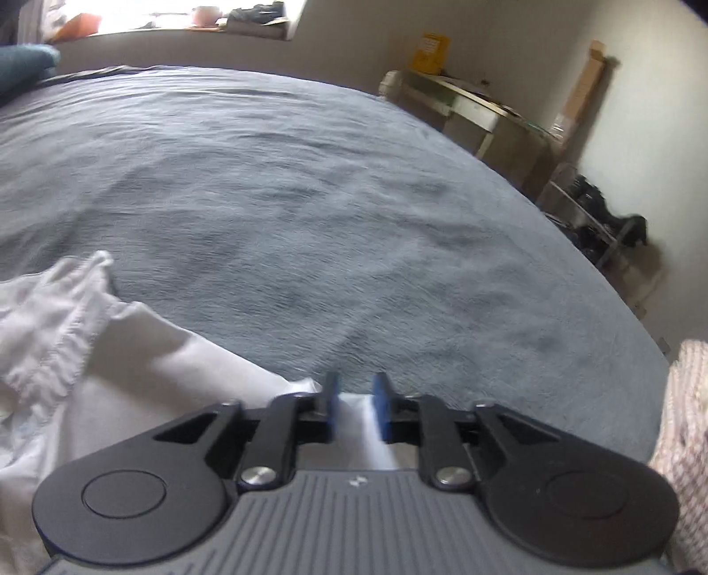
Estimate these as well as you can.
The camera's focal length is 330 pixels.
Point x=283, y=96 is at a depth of 64.3 centimeters.
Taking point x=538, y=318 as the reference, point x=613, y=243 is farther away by 75.3 centimeters.
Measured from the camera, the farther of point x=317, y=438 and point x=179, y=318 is point x=179, y=318.
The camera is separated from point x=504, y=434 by 7.4 centimeters.
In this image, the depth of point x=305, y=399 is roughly 9.9 centimeters.
